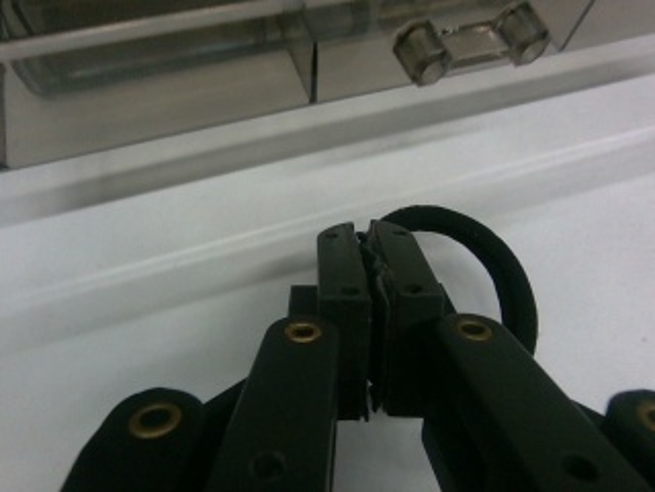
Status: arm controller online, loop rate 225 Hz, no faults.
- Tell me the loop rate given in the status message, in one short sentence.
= The loop rate is 225 Hz.
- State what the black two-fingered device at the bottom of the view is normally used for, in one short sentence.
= It is normally used to grasp and hold objects.
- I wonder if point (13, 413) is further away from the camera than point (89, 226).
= No.
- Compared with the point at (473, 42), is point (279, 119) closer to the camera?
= No.
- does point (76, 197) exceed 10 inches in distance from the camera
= No.
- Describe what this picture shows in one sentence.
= A black gripper with its two jaws together is seen over a white surface, with a clear, see-through container or panel along the top.
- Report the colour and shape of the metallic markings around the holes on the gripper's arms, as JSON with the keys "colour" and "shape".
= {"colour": "brass", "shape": "ring"}
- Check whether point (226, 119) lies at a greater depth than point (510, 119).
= No.
